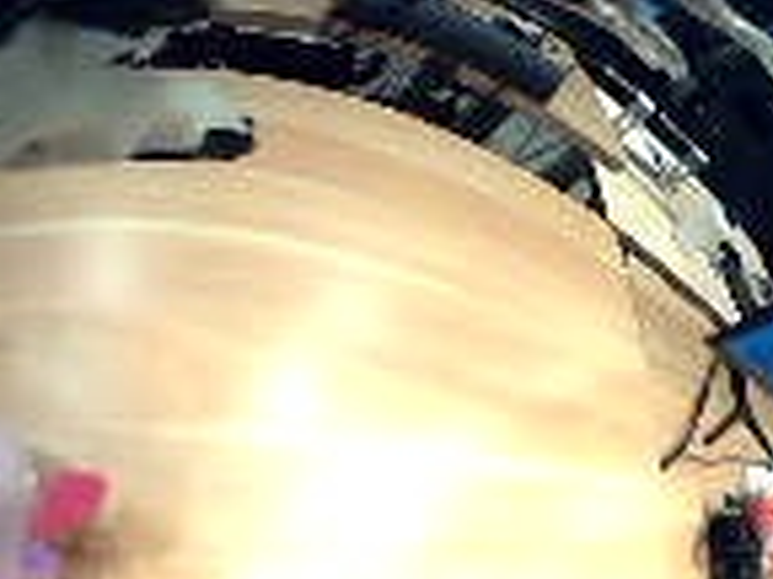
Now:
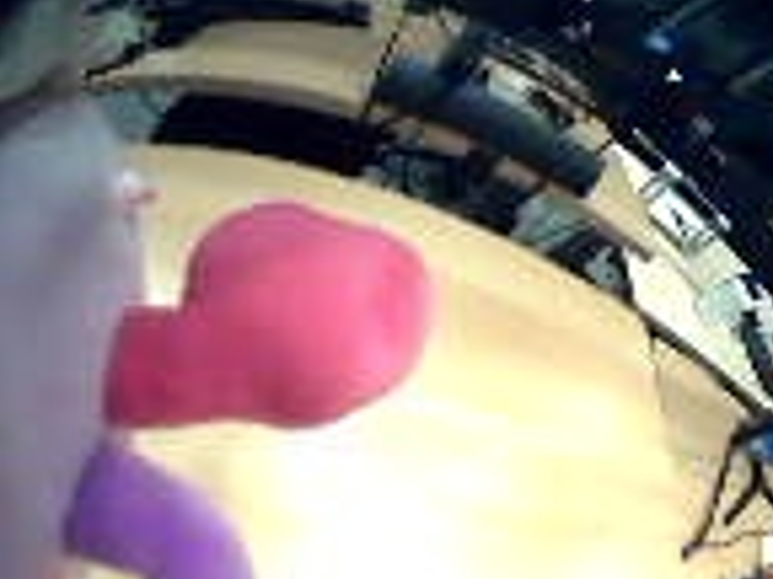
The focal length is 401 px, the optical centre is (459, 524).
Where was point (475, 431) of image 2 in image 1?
[424, 299]
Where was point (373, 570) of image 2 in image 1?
[304, 424]
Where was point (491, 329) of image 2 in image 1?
[445, 212]
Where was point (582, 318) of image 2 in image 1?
[549, 225]
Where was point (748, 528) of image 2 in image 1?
[731, 453]
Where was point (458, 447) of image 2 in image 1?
[405, 312]
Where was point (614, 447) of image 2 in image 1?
[581, 338]
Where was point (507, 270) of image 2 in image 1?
[465, 166]
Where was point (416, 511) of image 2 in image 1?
[355, 369]
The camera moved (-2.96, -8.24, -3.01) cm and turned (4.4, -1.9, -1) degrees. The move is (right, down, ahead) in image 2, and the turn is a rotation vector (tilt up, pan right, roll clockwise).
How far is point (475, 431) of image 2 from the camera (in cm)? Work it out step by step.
Same point in image 1: (424, 299)
Lens distortion: too large to triangulate
Estimated depth: about 35.6 cm
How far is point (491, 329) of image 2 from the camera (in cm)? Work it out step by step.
Same point in image 1: (445, 212)
Lens distortion: too large to triangulate
Estimated depth: about 38.8 cm
